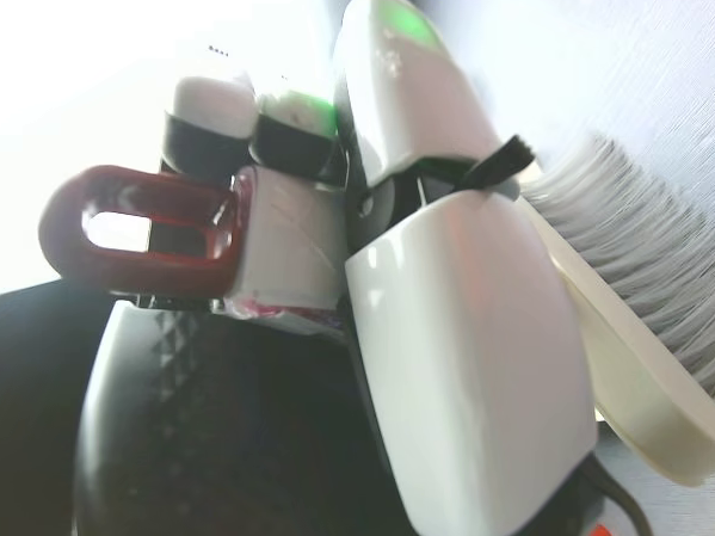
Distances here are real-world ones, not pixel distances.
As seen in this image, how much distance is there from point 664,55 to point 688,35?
0.013m

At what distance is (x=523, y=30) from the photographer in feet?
0.865

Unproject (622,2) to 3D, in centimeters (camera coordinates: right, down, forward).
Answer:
(13.1, -13.1, 19.3)

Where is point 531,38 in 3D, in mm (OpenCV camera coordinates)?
(112, -148, 258)

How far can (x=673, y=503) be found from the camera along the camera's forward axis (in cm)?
24.0

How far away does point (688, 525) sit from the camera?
0.232 meters

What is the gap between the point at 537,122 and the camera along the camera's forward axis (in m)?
0.271

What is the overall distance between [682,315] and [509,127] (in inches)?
7.12

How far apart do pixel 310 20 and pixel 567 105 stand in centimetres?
28.8

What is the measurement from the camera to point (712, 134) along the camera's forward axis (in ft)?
0.548

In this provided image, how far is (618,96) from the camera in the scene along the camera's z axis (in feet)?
0.679

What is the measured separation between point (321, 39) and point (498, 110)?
0.223 m

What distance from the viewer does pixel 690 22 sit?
0.166 metres

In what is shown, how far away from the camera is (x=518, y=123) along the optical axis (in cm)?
28.9

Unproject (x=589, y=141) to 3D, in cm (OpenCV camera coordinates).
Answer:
(13.7, -7.5, 23.1)

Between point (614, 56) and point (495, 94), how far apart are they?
0.356 ft

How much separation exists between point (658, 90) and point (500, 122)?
0.131 meters

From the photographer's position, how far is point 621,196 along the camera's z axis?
0.700 ft
